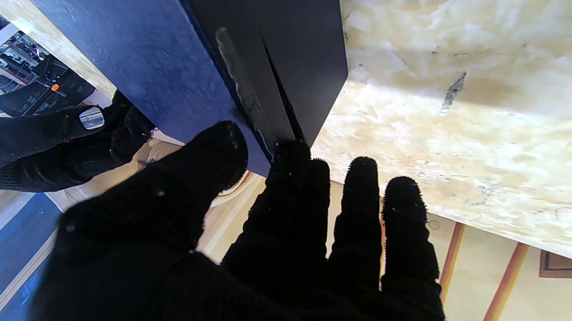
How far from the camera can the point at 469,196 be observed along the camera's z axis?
261mm

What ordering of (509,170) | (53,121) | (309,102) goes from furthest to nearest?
1. (509,170)
2. (53,121)
3. (309,102)

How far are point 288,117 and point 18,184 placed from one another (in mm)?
221

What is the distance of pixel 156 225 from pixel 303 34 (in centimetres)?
11.5

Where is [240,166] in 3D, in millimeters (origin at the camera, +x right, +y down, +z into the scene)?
(-17, 1, 95)

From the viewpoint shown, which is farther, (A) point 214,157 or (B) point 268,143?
(B) point 268,143

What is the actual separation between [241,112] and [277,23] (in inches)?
1.66

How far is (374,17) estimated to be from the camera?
150 mm

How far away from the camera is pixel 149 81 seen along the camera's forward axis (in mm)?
135

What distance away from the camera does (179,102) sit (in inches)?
5.41

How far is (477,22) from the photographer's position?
0.125 m

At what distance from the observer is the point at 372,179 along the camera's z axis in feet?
0.449

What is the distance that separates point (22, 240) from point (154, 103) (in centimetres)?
72.3

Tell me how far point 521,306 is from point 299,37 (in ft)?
1.290

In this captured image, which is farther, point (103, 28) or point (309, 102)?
point (309, 102)

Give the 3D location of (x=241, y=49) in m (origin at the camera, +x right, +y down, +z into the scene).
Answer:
(-0.017, -0.045, 0.096)

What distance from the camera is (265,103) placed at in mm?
118

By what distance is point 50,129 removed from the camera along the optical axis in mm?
174

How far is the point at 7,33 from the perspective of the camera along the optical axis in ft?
7.607

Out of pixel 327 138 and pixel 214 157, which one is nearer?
pixel 214 157

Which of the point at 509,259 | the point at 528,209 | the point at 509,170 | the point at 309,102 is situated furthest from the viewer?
the point at 509,259

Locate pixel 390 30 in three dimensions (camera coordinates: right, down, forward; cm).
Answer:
(6.7, -8.4, 15.2)

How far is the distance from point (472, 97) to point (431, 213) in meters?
0.253
